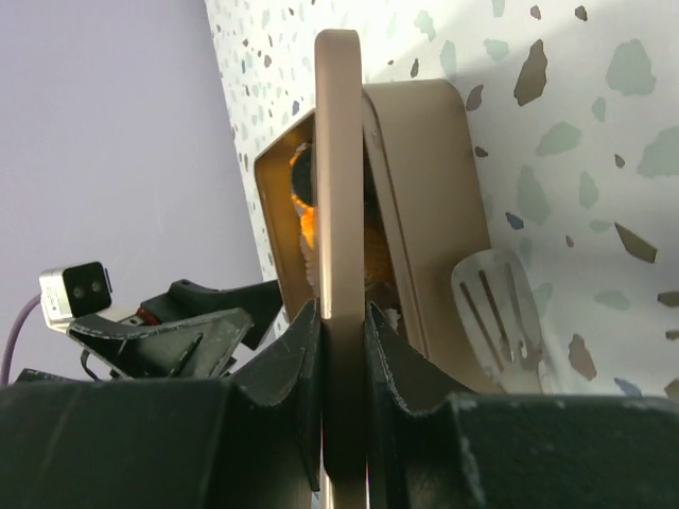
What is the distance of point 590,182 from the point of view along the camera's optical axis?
16.1 centimetres

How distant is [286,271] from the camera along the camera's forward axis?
347mm

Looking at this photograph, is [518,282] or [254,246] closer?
[518,282]

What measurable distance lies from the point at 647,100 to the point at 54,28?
64.8 centimetres

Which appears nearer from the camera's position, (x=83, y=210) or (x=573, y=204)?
(x=573, y=204)

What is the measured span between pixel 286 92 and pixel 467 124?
23.2cm

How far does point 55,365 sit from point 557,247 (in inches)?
24.81

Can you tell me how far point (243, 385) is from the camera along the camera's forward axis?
0.07 m

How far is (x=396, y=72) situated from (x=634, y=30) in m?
0.13

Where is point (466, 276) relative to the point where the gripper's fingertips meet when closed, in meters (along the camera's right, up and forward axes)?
(0.055, 0.011, 0.041)

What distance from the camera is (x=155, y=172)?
1.939 feet

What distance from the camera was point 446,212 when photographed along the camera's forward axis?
19.5cm

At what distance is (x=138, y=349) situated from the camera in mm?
279

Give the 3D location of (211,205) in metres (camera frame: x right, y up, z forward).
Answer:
(-0.207, 0.085, 0.632)

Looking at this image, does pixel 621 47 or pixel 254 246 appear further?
pixel 254 246

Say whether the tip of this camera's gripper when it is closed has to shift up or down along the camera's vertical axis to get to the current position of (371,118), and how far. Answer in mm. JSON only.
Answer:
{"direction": "up", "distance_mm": 79}

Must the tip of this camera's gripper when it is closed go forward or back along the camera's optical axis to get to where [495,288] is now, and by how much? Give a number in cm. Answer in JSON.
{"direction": "forward", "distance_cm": 4.4}

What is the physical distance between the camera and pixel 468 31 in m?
0.19

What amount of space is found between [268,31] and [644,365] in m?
0.39

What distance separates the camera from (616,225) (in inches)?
6.15

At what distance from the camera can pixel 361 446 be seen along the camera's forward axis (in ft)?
0.38

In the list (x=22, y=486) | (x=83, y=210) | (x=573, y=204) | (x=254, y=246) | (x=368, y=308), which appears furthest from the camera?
(x=254, y=246)

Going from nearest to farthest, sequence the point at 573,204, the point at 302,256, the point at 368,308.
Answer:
the point at 368,308 < the point at 573,204 < the point at 302,256

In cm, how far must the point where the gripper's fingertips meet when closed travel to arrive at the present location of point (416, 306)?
4.6

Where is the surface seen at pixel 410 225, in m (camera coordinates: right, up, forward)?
(0.027, 0.016, 0.183)

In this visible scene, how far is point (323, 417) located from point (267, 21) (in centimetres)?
38.6

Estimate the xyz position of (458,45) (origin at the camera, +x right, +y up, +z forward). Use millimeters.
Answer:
(54, 104, 200)
